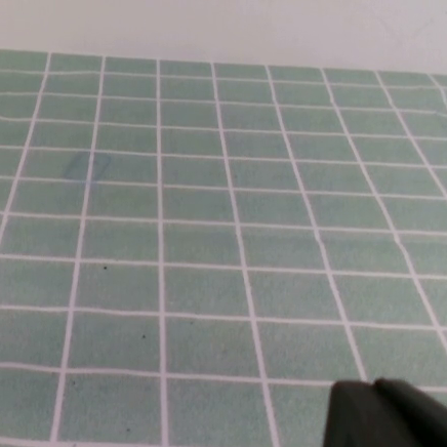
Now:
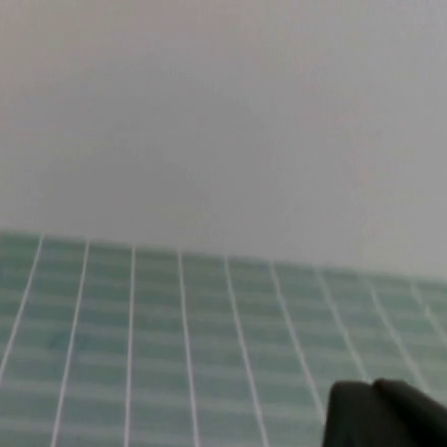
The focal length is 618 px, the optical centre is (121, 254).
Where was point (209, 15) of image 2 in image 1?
out of view
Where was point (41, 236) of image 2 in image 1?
[49, 53]
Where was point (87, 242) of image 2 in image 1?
[103, 59]
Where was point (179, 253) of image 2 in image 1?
[212, 64]
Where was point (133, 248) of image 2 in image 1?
[158, 62]
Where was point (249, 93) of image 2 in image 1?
out of view
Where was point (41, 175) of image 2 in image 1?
out of view
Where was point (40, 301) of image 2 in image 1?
[51, 124]
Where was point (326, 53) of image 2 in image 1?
out of view
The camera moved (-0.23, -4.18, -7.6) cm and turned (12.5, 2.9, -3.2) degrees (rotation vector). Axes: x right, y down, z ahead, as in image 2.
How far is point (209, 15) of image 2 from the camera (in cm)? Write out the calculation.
Match in image 1: out of view, so can't triangulate
Depth ≈ 52.7 cm
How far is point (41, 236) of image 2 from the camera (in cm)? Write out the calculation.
Match in image 1: (49, 53)
Lens distortion: small
With the camera's turn undone = (49, 53) rotated by (-12.5, -2.9, 3.2) degrees = (28, 189)
Parallax in y = 189 − 236 = -47 px
Pixels from centre = 189 − 254 = -65 px
Depth = (focal length × move down − pixels from centre × move ahead) / parallax = (618 × (-4.18) − (-65) × (-7.6)) / (-47) = (-2583.24 − 494) / (-47) = -3077.24 / (-47) = 65.5 cm
